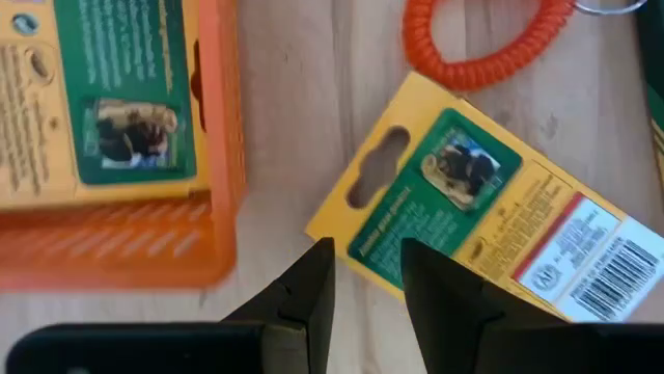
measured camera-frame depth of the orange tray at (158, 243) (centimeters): 8.7
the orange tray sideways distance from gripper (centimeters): left 5.6
